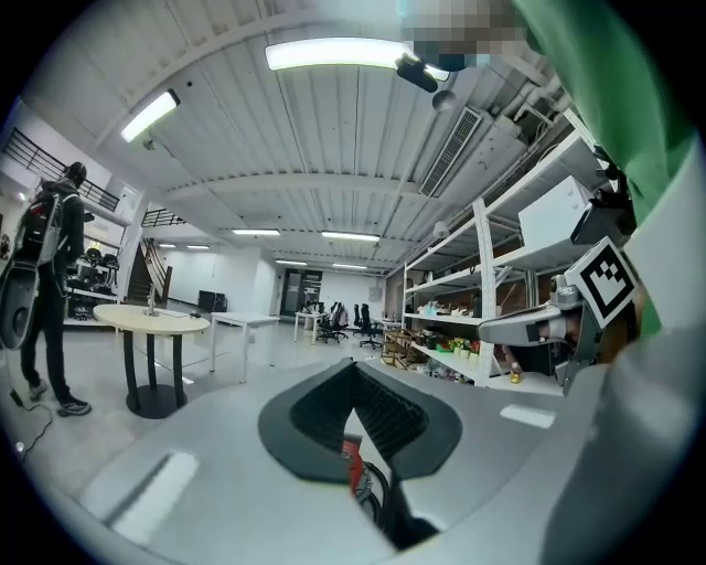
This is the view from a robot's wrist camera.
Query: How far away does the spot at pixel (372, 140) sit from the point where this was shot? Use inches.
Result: The depth is 62.9 in.
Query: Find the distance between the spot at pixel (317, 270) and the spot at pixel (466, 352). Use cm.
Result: Roughly 489.7 cm.
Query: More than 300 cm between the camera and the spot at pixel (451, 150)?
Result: No
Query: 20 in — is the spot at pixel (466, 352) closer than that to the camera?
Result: No
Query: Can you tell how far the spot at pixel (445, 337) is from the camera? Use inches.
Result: Estimated at 83.0 in.
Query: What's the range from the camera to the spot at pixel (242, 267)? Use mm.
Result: The depth is 4712 mm.
